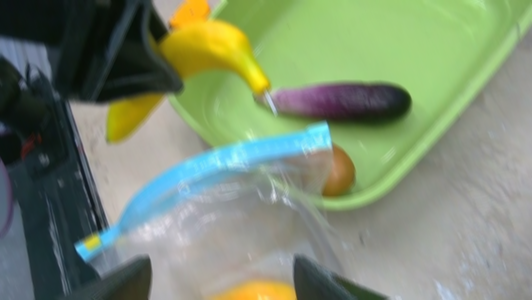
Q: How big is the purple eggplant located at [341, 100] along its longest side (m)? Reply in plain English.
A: I'd say 0.172m.
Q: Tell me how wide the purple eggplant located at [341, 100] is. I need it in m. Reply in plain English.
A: 0.039m or so.
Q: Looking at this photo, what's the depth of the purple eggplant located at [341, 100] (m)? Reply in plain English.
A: 0.332m from the camera.
